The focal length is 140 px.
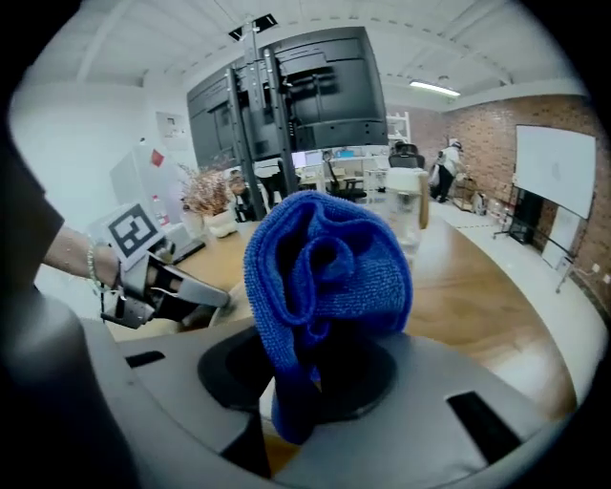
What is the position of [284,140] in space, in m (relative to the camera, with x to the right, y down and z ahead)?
(-0.079, -0.420, 0.521)

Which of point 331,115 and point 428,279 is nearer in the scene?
point 428,279

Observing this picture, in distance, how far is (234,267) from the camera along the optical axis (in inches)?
12.04

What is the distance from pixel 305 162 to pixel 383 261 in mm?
2720

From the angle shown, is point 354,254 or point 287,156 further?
point 287,156

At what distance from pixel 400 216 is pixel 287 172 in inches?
20.56

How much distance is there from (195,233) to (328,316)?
628mm

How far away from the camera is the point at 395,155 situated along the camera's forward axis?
1.61 m

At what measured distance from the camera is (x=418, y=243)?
0.21m

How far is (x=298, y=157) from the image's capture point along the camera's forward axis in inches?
93.12

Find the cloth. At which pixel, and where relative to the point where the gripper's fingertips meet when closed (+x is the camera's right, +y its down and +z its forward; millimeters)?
(326,273), offset (19, -37, -33)

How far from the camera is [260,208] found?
0.72m

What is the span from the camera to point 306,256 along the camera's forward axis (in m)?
0.07

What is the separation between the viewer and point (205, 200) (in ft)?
1.30

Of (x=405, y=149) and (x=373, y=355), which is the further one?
(x=405, y=149)

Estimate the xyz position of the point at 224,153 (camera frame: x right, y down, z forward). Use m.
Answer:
(-0.466, -0.532, 0.717)

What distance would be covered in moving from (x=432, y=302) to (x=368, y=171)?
3.06 metres

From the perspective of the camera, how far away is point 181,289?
0.482 feet
